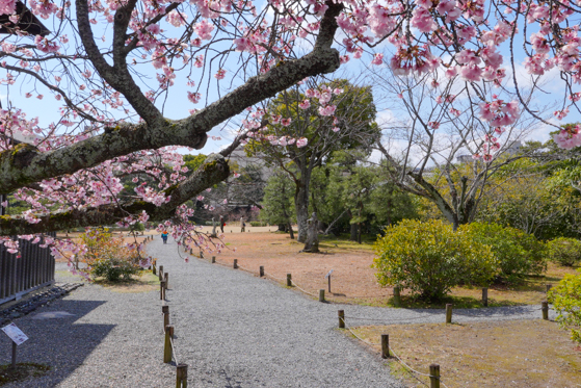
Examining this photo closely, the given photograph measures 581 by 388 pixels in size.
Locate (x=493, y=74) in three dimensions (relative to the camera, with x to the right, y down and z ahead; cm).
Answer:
(137, -81, 306)

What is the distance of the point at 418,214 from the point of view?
80.9ft

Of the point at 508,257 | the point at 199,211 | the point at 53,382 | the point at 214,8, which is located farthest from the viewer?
the point at 199,211

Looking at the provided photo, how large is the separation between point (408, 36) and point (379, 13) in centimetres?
70

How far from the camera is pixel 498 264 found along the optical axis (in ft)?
43.3

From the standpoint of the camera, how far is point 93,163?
10.5 ft

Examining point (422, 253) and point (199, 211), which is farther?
point (199, 211)

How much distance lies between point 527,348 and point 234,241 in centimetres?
2264

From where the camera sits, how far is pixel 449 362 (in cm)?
671

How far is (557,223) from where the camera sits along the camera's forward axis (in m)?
19.1

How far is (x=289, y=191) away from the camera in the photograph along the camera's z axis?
100ft

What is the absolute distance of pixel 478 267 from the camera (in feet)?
37.3

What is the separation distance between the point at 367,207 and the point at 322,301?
595 inches

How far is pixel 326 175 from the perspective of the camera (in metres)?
28.9

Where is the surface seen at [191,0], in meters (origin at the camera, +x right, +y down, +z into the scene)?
(-0.78, -1.53, 3.59)

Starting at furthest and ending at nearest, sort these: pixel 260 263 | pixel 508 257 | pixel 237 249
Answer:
pixel 237 249
pixel 260 263
pixel 508 257

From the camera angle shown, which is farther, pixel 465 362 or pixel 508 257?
pixel 508 257

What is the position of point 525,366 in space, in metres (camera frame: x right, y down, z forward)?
(3.29, 2.41, 6.52)

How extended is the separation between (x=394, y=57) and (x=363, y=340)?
5.85 metres

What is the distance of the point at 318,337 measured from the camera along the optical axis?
8131 mm

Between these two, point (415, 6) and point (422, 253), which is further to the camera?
point (422, 253)

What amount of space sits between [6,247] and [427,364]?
8769 mm

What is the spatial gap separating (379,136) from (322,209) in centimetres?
1211
